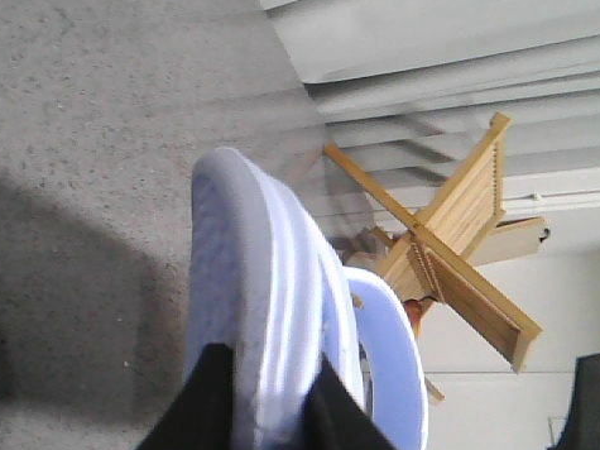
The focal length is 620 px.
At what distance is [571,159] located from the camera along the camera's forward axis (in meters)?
1.174

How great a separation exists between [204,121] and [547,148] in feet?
2.634

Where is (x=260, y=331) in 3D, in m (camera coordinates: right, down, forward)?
(-0.006, 0.017, 0.098)

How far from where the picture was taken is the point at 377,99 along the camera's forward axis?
37.92 inches

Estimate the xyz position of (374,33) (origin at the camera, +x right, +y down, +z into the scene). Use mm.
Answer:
(93, -241, 789)

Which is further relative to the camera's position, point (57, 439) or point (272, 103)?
point (272, 103)

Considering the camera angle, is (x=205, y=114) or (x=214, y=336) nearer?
(x=214, y=336)

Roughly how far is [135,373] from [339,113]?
69.8 cm

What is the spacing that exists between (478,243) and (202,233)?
1.175 meters

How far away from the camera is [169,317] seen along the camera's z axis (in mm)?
433

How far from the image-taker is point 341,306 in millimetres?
145

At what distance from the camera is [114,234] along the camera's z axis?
372 mm

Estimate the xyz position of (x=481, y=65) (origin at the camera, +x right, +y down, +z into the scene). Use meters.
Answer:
(0.254, -0.224, 0.891)

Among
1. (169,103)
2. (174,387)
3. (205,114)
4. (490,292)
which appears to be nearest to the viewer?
(174,387)

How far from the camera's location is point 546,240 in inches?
63.05

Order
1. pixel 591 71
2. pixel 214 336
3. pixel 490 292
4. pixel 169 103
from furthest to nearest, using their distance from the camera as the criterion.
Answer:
pixel 591 71, pixel 490 292, pixel 169 103, pixel 214 336

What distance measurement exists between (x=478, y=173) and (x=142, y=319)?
70.4 cm

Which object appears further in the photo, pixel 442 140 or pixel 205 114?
pixel 442 140

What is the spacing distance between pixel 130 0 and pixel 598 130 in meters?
0.899

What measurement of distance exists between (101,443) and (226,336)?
271mm

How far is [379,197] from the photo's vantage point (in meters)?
0.910

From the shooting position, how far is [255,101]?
66.6 centimetres

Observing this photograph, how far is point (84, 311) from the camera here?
0.336 meters
